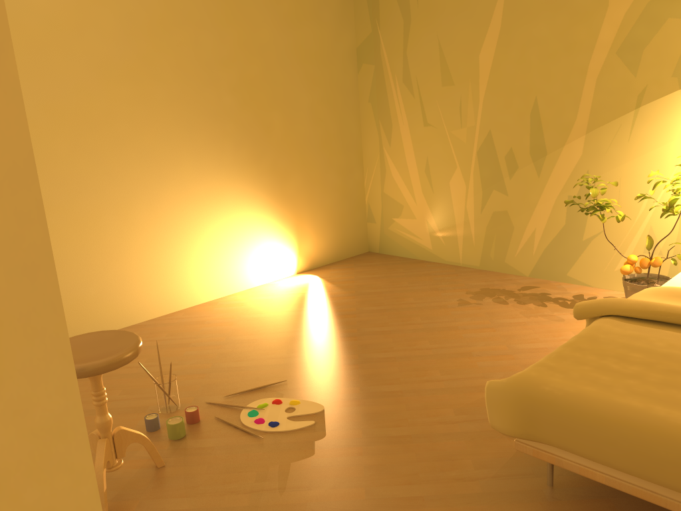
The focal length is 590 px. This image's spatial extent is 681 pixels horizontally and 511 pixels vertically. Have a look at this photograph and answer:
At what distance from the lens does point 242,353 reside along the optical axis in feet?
10.9

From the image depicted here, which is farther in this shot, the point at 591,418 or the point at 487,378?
the point at 487,378

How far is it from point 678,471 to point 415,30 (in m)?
3.86

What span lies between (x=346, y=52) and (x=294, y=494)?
390 cm

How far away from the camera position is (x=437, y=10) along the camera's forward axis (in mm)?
4432

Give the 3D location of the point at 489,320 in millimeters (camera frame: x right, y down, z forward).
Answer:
(902, 392, 3564)

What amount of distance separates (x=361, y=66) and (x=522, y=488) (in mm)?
3931

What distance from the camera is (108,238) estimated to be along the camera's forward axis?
12.3ft

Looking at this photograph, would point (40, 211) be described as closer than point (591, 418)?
Yes

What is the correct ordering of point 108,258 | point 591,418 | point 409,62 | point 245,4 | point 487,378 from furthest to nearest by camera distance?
point 409,62, point 245,4, point 108,258, point 487,378, point 591,418

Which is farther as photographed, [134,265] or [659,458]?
[134,265]

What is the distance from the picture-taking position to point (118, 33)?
12.0 feet

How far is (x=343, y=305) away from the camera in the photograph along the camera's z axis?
4.04m

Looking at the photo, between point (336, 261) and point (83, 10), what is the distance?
8.95ft

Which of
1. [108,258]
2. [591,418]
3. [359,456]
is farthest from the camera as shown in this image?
[108,258]

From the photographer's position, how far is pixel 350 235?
5.31 meters

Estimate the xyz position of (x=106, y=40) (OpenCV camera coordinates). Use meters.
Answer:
(-1.43, -1.31, 3.61)

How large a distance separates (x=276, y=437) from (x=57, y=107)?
2367mm

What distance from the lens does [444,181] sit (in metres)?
4.72

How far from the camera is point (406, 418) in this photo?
8.25 feet

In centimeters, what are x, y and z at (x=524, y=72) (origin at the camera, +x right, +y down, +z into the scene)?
(126, -125, 405)

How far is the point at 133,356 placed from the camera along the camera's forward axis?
2.03 m

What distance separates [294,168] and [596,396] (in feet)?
11.2
